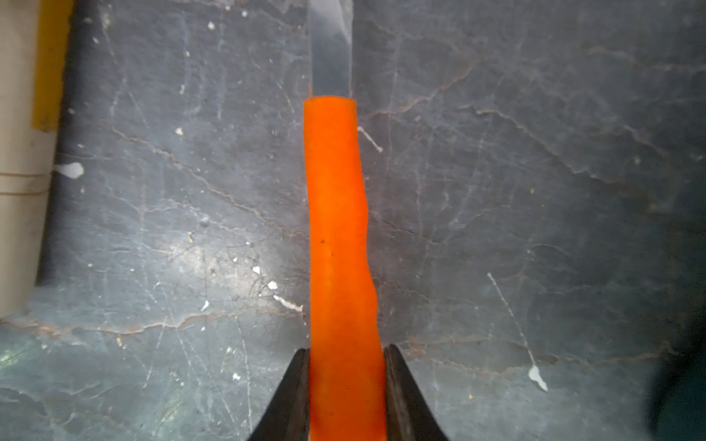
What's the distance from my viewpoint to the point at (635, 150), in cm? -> 10.4 cm
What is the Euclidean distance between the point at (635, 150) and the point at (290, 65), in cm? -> 14.5 cm
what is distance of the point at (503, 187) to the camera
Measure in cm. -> 10.4 cm
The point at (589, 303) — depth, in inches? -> 4.5 in
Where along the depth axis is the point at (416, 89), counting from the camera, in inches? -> 3.8 in
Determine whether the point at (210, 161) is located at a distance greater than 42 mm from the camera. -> yes
